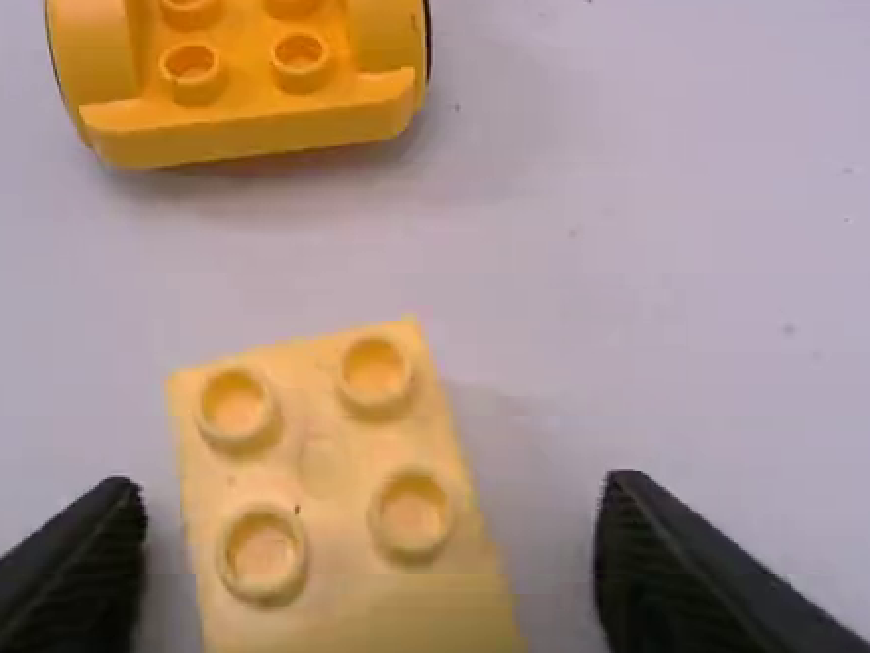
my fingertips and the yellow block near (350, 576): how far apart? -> 15 mm
